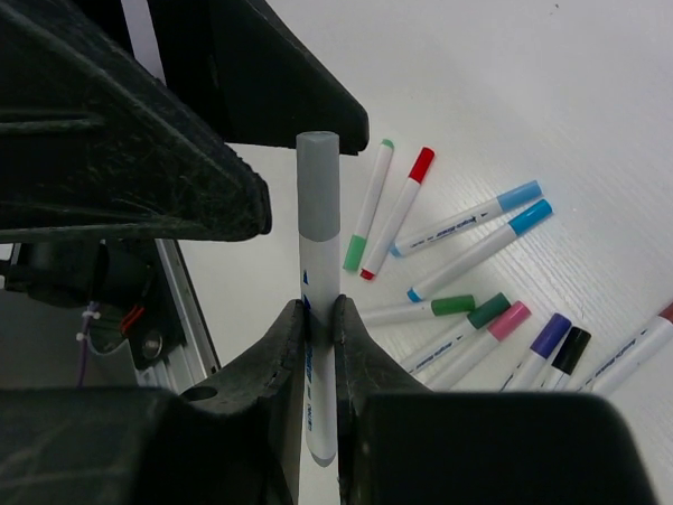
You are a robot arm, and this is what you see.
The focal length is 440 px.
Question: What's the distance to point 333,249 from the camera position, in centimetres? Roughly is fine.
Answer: 13 centimetres

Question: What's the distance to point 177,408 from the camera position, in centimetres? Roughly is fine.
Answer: 3 centimetres

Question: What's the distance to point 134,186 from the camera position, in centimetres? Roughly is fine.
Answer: 9 centimetres

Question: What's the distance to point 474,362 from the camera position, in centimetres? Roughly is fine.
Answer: 31 centimetres

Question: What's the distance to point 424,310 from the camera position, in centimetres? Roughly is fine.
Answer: 34 centimetres

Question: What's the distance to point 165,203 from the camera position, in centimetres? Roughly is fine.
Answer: 9 centimetres

